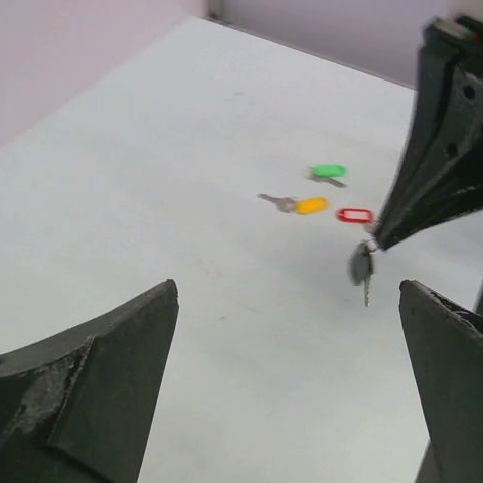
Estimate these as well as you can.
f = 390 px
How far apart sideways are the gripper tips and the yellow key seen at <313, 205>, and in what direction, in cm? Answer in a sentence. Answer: The side-to-side move that centers the gripper on the yellow key seen at <313, 205> is 3.3 centimetres to the right.
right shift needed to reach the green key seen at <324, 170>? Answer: Yes
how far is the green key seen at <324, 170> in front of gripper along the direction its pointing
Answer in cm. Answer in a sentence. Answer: The gripper's remaining advance to be level with the green key seen at <324, 170> is 36.7 centimetres.
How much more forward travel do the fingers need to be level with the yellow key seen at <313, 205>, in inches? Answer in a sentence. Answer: The forward distance from the fingertips along the gripper's pointing direction to the yellow key seen at <313, 205> is 11.9 inches.
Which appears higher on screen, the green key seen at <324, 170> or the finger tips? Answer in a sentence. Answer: The green key seen at <324, 170> is higher in the shot.
